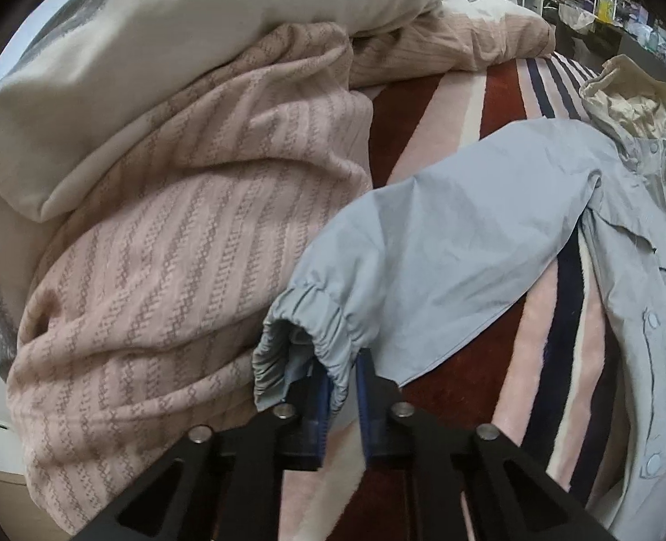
Would you say pixel column 194, row 190 lies more than 14 cm from where the camera is? Answer yes or no.
No.

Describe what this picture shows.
A dark two-jawed gripper reaches for the gathered cuff of a pale blue-grey jacket lying on a striped fabric, beside a heap of pink textured cloth and white fabric.

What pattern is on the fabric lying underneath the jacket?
Stripes

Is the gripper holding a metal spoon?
No, there is no spoon in the gripper; its jaws are at the cuff of a sleeve.

